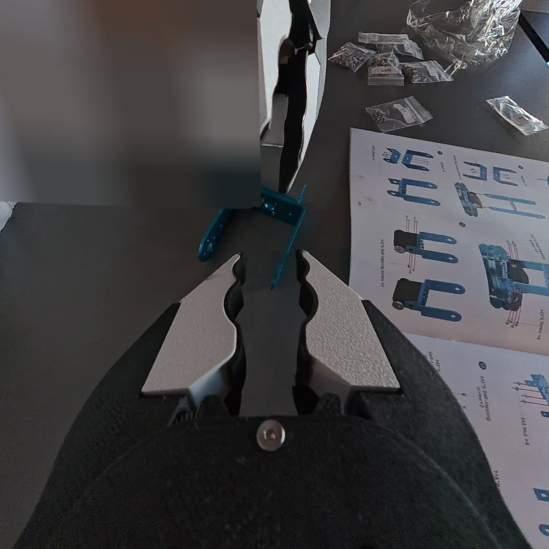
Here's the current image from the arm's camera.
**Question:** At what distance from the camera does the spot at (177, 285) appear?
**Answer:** approximately 16.5 centimeters

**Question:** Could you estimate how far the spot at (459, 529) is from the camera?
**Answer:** approximately 3.8 centimeters

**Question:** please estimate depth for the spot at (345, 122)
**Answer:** approximately 24.4 centimeters

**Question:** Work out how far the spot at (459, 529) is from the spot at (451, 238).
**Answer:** approximately 19.8 centimeters

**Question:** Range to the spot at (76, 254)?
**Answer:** approximately 16.7 centimeters

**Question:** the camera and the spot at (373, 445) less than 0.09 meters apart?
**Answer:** yes

